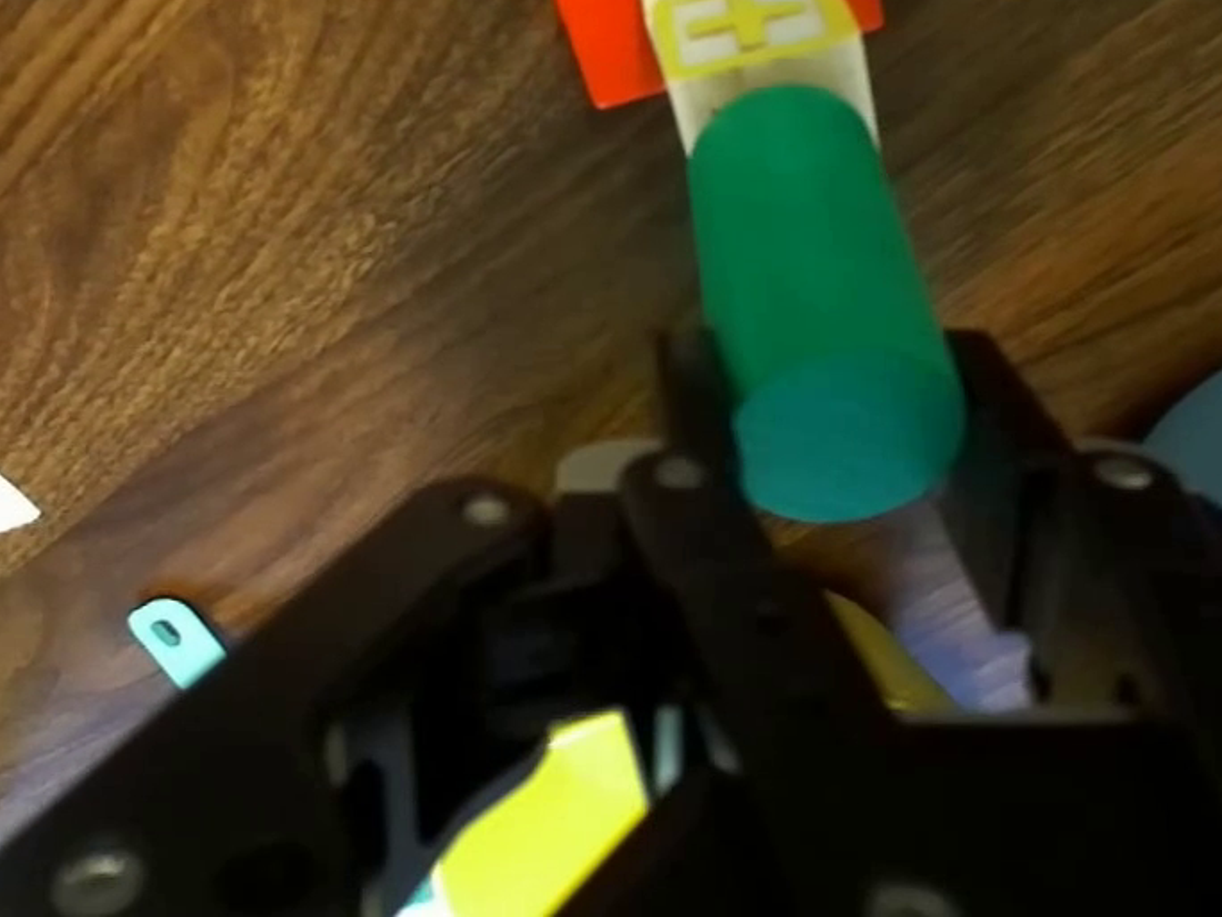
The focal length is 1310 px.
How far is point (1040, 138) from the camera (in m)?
0.308
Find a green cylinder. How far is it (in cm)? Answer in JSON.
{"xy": [813, 294], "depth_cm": 15.8}
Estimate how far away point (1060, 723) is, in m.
0.096
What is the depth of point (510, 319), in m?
0.337
